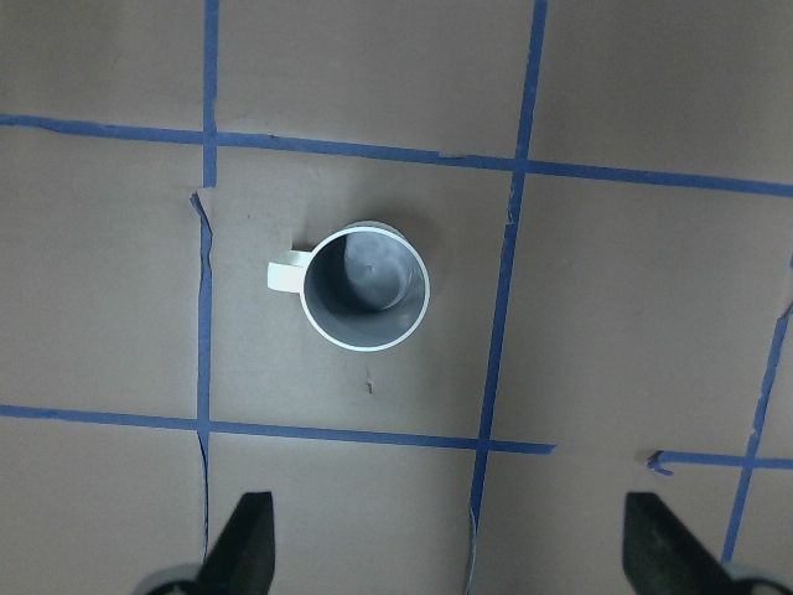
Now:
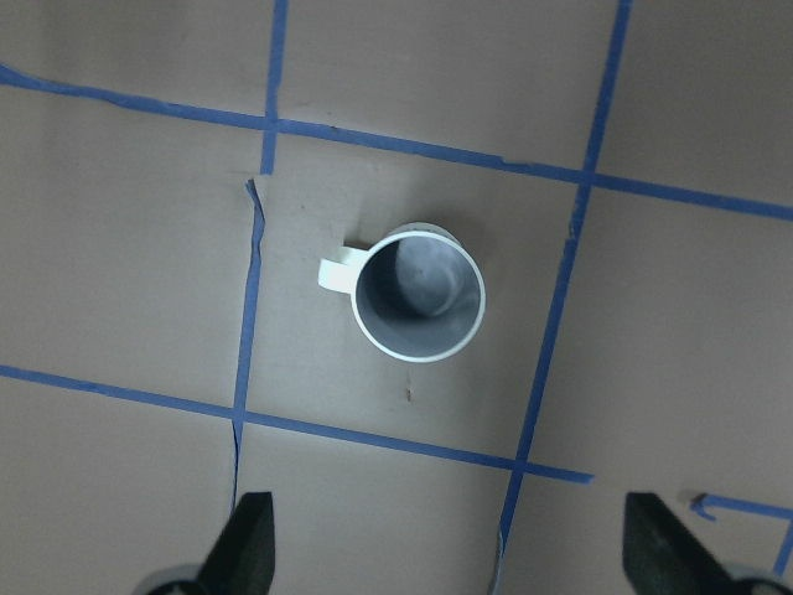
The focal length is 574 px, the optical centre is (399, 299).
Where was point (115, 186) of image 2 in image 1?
[59, 211]
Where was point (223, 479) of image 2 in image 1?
[194, 491]
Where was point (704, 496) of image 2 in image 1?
[660, 453]
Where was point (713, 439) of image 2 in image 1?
[660, 401]
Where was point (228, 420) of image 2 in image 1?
[193, 432]
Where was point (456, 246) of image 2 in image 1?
[400, 239]
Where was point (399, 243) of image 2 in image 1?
[346, 242]
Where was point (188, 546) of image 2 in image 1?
[167, 562]
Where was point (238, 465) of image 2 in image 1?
[208, 475]
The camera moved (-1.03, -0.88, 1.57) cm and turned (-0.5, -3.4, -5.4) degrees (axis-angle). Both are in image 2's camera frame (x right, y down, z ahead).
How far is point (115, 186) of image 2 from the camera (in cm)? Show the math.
Same point in image 1: (59, 211)
Lens distortion: small
Without the rotation = (59, 211) rotated by (0.5, 3.4, 5.4) degrees = (113, 180)
Parallax in y = 180 − 186 = -6 px, too small to triangulate
Depth by eye ≈ 44.8 cm
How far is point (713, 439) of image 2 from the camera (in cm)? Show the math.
Same point in image 1: (660, 401)
Lens distortion: small
Without the rotation = (660, 401) rotated by (0.5, 3.4, 5.4) degrees = (691, 425)
Parallax in x = 691 − 713 = -22 px
Pixels from centre = 691 − 399 = 292 px
Depth = (focal length × move right − pixels from centre × move ahead) ÷ parallax = (574 × (-1.03) − 292 × 1.57) ÷ (-22) = (-591.22 − 458.44) ÷ (-22) = -1049.66 ÷ (-22) = 47.7 cm
